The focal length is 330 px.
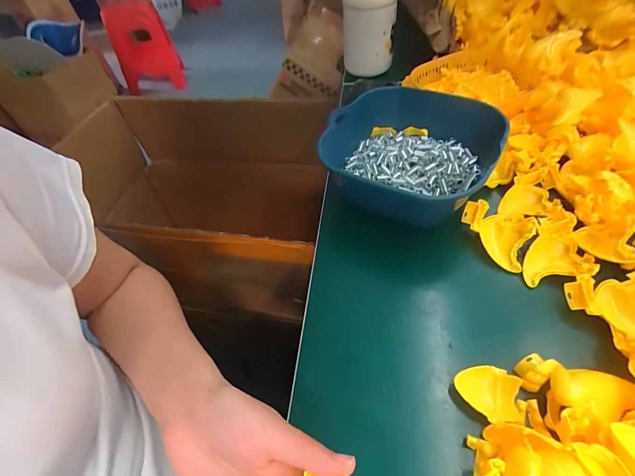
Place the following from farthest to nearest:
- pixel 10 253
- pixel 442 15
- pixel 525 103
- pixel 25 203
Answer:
pixel 442 15
pixel 525 103
pixel 25 203
pixel 10 253

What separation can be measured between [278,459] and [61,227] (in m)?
0.22

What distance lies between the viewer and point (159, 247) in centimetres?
47.6

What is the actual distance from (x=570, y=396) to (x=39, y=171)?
0.41 m

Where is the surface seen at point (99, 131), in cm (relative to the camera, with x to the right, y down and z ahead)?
(-49.2, -24.0, 74.7)

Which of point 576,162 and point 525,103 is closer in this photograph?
point 576,162

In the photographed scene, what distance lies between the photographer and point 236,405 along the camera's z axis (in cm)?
21.4

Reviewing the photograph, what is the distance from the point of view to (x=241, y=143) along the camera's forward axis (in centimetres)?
76.1

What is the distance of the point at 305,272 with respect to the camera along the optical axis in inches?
17.43

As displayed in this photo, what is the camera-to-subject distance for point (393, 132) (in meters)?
0.43

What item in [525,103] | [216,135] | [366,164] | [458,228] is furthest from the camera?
[216,135]

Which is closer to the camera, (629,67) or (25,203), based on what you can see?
(25,203)

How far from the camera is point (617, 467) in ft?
0.57

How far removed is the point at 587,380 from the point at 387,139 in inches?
11.88

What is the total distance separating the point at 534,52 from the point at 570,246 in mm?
276

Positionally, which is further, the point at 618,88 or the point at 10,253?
the point at 618,88

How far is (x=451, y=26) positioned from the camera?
511mm

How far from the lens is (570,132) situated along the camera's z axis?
0.38 meters

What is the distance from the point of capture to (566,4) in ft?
1.82

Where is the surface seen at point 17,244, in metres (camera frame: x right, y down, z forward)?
(-0.172, 0.004, 0.191)

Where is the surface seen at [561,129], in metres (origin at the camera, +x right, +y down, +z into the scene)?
(0.282, -0.126, 0.382)

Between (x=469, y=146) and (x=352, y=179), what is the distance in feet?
0.56

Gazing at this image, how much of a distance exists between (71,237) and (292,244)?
8.81 inches
